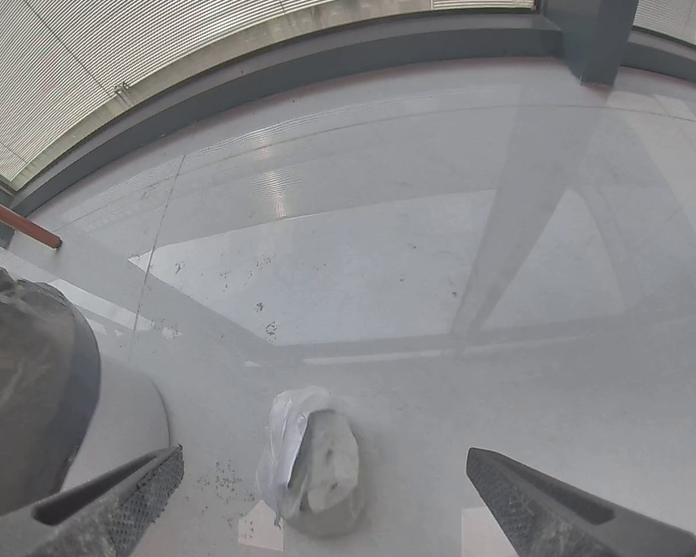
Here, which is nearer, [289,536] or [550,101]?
[289,536]

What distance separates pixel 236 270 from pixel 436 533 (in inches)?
12.08

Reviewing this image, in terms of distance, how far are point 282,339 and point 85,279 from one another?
382 millimetres

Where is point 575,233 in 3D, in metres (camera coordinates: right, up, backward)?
(0.217, 0.046, -0.249)

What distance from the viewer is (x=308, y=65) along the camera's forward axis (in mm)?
406

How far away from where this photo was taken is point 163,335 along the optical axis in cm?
29.6

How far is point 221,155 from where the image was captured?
1.332 ft

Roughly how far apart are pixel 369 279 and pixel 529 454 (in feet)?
0.647

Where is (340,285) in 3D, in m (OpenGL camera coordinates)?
(-0.007, -0.006, -0.277)

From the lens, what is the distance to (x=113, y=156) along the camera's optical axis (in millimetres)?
500

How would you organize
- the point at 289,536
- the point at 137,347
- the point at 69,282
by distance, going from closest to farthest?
the point at 289,536, the point at 137,347, the point at 69,282

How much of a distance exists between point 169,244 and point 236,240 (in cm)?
11.0

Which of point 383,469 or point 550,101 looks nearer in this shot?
point 383,469

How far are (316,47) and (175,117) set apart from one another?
27.5 centimetres

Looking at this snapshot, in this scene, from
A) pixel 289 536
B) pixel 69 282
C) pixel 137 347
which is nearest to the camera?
pixel 289 536

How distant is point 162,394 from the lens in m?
0.266

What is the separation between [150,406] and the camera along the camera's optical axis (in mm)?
232

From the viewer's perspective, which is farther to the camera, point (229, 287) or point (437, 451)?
point (229, 287)

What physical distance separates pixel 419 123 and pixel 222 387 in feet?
1.213

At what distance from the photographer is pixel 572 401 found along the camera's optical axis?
0.193 meters

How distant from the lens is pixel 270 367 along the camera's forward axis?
0.258 meters

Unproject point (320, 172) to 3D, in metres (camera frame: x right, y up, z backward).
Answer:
(-0.031, 0.124, -0.343)

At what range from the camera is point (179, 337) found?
0.955ft
